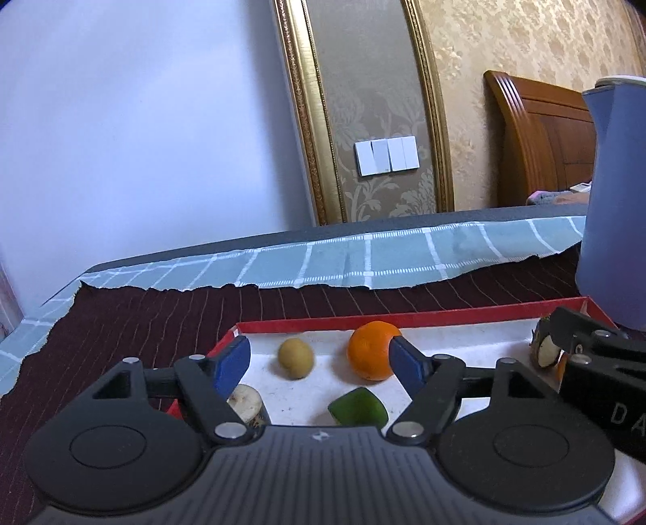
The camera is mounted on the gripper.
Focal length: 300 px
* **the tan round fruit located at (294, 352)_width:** 2.6 cm
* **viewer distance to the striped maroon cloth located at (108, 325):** 34.8 cm
